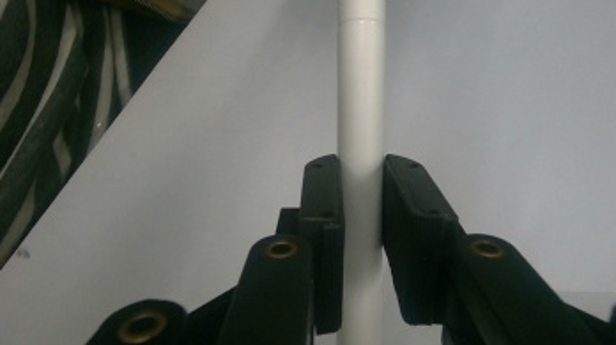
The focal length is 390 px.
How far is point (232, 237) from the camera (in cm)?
18.7
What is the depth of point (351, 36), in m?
0.094
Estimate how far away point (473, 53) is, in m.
0.260
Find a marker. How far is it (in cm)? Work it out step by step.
Position in the image: (361, 84)
Edge pixels: (339, 162), (380, 162)
Size in the image = 380 - 339 = 41 px
Actual size ≈ 1.0 cm
Distance = focal length * actual size / size in the image = 390 * 1.0 / 41 = 9.5 cm
